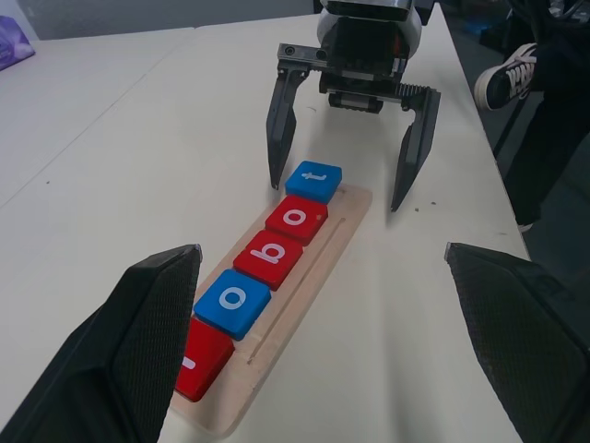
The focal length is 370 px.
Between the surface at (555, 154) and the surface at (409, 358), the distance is 1.106 m.
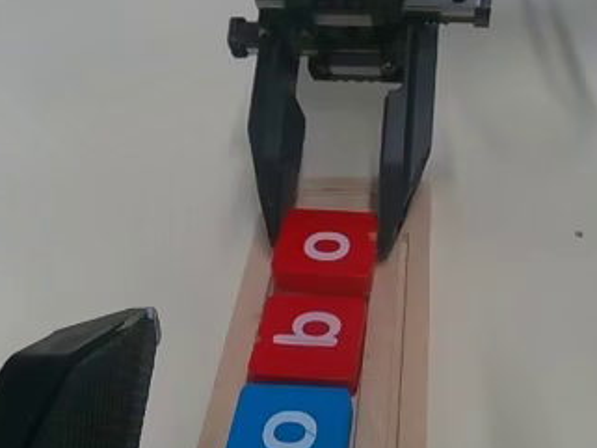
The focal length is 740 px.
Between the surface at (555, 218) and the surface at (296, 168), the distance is 0.098 m.
